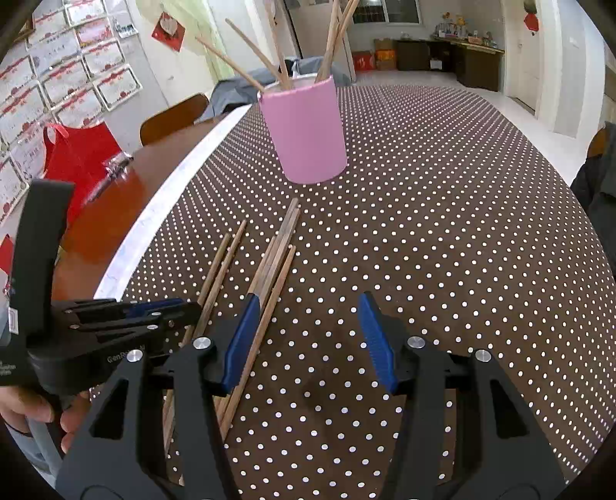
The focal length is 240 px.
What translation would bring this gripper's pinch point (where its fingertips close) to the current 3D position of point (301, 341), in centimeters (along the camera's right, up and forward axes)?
(-0.6, -3.4, 2.2)

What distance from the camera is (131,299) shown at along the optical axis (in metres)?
0.207

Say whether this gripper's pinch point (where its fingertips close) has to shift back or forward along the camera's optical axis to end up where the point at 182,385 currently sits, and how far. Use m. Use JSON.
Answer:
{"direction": "back", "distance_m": 0.076}

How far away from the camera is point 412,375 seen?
6.3 cm

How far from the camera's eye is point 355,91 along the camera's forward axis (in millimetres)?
460

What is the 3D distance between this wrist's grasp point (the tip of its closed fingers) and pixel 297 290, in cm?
4.9

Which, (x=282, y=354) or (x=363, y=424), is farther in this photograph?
(x=282, y=354)

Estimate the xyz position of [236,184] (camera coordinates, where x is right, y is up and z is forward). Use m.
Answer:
(-0.093, 0.070, 0.295)

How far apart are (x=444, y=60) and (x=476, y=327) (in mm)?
4520

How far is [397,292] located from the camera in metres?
0.158

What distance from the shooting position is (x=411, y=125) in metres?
0.311

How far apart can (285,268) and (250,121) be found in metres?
0.403

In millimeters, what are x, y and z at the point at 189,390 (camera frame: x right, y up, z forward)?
(-34, -44, 52)

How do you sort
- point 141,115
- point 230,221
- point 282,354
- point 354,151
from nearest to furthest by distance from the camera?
point 282,354, point 230,221, point 354,151, point 141,115

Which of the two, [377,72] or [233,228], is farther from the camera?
[377,72]

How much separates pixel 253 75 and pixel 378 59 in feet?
12.759

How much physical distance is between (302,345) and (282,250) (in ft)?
0.271

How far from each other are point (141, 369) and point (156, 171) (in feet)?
1.710

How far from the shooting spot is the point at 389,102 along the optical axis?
390 millimetres

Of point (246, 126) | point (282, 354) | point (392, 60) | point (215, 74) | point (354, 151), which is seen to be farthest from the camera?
point (392, 60)

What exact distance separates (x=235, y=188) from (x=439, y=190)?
0.238 m

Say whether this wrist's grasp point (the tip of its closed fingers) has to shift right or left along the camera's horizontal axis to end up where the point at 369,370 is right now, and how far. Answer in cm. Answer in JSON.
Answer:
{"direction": "right", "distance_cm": 3.7}

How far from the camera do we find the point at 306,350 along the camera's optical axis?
0.478ft

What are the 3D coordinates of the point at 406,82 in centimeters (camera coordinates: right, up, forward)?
(137.8, 218.6, 260.7)

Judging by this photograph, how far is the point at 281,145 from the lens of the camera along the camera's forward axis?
0.767ft

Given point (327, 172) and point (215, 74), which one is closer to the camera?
point (327, 172)

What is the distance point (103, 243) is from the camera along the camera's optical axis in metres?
0.312
